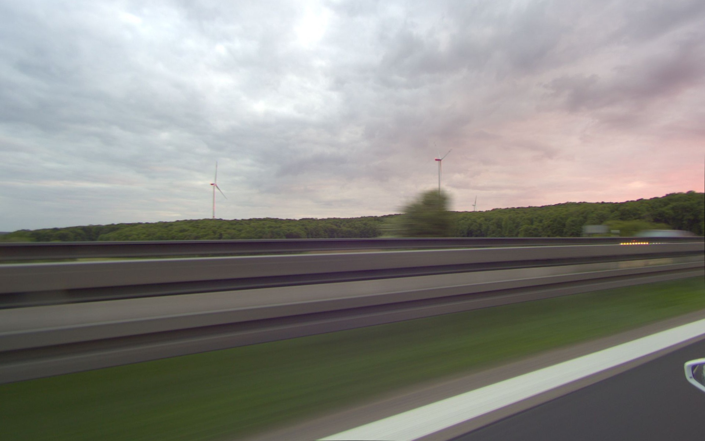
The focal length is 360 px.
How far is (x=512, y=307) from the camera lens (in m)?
5.50

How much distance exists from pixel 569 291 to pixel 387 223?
74.7 feet

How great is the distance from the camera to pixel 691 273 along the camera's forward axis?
8.01m

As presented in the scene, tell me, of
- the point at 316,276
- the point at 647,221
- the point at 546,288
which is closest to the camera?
the point at 316,276

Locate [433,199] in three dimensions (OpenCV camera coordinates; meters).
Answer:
(6.00, -1.72, 27.79)

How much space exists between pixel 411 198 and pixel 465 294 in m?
23.6

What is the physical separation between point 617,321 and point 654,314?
112 cm

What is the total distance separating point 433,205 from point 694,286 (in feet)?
66.1

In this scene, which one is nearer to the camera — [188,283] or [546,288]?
[188,283]

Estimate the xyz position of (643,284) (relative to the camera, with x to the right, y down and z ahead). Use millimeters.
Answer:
(6366, 1314, 7982)

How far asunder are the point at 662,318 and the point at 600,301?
2.84ft

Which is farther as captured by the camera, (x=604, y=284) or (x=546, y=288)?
(x=604, y=284)

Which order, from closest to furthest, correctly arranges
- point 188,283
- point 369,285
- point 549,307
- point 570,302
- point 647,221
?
point 188,283 → point 549,307 → point 570,302 → point 369,285 → point 647,221

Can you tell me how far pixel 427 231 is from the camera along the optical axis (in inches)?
1042

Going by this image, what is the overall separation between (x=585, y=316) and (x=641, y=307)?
1.73m

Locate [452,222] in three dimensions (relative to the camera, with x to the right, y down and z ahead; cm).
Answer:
(729, -5, 2706)

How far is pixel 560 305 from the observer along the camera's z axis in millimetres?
5782

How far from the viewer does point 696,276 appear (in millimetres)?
9234

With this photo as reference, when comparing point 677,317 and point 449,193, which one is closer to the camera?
point 677,317

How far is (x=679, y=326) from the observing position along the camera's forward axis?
538 cm

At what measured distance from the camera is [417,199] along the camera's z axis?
99.2 ft

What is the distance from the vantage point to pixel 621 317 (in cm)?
563

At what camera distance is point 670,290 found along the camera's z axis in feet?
25.3
